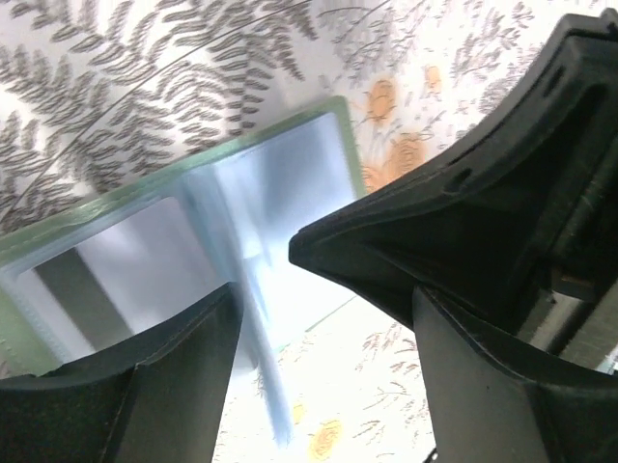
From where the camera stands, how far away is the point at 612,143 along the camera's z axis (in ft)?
0.269

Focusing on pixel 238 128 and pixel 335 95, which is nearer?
pixel 238 128

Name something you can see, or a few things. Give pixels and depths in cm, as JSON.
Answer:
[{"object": "dark grey card", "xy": [82, 289], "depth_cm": 14.6}]

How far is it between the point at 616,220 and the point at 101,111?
0.502ft

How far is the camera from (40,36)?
0.415 ft

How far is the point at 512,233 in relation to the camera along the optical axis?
0.373ft

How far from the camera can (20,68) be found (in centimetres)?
12.5

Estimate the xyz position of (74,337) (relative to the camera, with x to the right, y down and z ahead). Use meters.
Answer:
(-0.081, 0.037, 0.148)

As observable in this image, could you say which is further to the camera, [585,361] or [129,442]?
[585,361]

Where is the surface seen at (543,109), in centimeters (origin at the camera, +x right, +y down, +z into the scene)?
(5.1, -2.7, 8.8)

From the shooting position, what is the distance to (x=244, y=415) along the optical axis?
0.205 meters

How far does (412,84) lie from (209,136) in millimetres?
123

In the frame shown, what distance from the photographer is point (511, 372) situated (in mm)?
68

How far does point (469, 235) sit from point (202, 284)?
10.7cm

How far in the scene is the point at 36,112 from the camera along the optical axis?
5.10 inches

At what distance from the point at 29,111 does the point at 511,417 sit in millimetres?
148

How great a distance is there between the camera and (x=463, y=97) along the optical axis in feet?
0.845

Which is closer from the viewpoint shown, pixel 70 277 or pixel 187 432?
pixel 187 432
